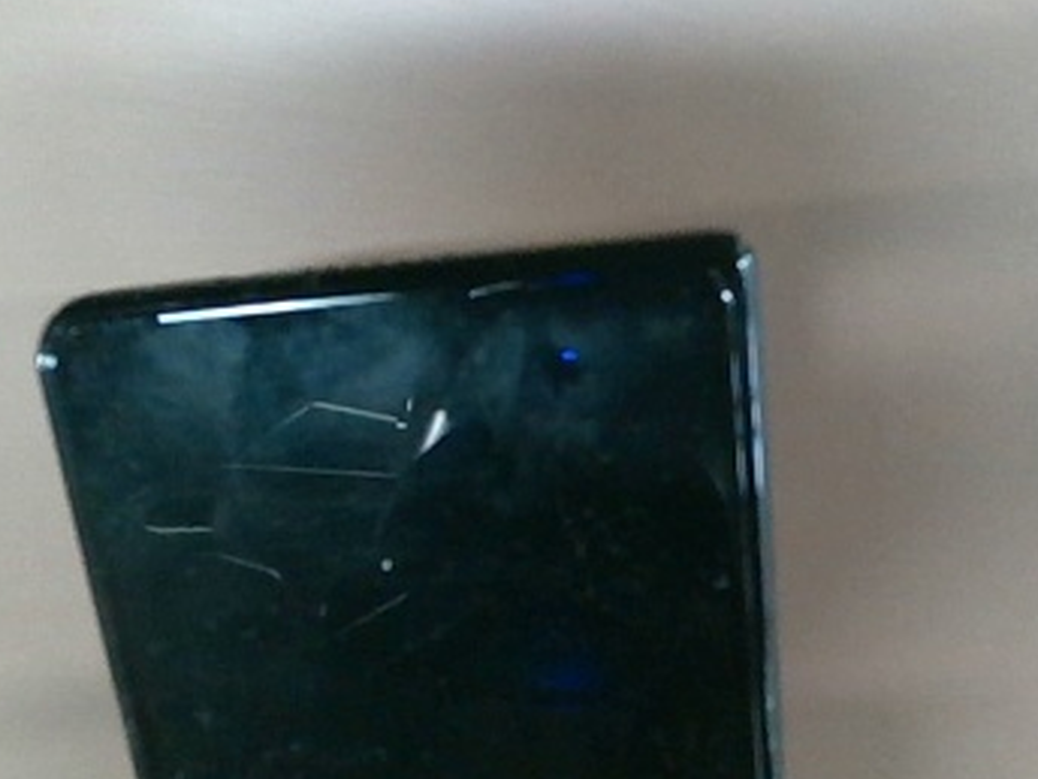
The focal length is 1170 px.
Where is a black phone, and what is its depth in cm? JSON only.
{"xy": [420, 520], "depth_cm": 11.5}
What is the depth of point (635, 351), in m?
0.110
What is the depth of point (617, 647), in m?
0.119
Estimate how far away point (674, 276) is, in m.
0.108
